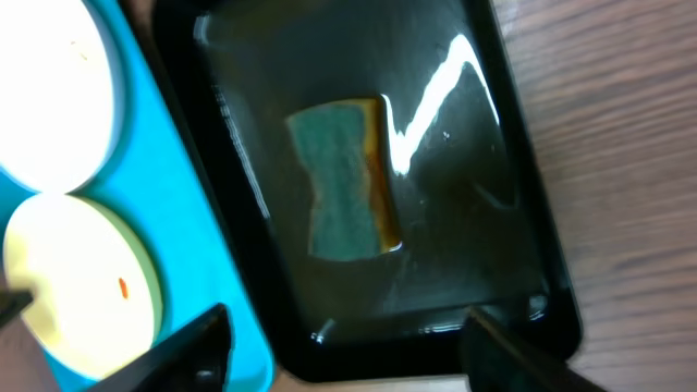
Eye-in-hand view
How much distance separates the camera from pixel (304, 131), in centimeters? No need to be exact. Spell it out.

twenty-one centimetres

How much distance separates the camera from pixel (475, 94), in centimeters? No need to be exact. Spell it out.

twenty centimetres

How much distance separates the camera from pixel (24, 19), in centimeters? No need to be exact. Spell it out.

twenty-nine centimetres

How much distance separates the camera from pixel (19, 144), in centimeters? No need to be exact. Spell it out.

thirty-three centimetres

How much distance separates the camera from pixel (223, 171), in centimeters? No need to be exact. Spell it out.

twenty-four centimetres

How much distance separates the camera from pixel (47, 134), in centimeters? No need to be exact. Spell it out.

thirty-two centimetres

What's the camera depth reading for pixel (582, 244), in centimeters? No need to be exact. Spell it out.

twenty centimetres

